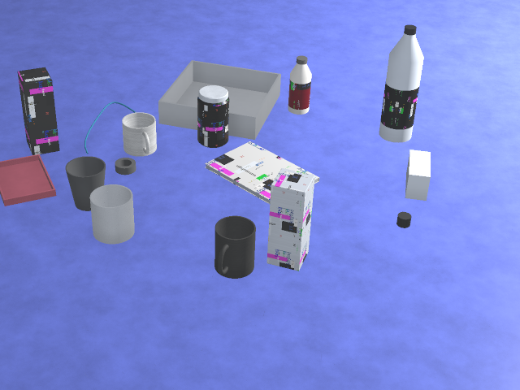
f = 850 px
In this photo, of the block seen at [418, 175] and the surface at [399, 15], the one closer to the camera is the block seen at [418, 175].
The distance from the camera to the jar seen at [213, 116] is 7 feet.
Seen from the camera, the mug seen at [112, 218] lies at a depth of 6 feet.
The range from the camera to the bottle seen at [300, 87] is 8 feet.
